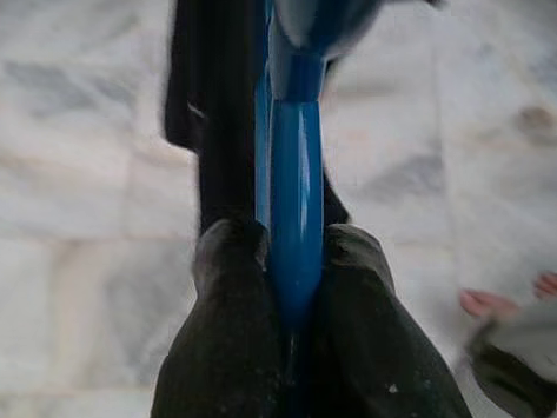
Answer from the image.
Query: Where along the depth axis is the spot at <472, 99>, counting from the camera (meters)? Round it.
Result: 1.02 meters
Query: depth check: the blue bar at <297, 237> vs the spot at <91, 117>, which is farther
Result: The spot at <91, 117>
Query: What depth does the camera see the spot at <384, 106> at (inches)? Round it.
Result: 39 inches
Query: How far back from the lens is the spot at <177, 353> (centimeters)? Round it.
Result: 6 centimeters
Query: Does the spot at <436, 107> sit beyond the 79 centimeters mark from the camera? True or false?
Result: True
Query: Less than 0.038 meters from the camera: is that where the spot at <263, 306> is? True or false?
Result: False
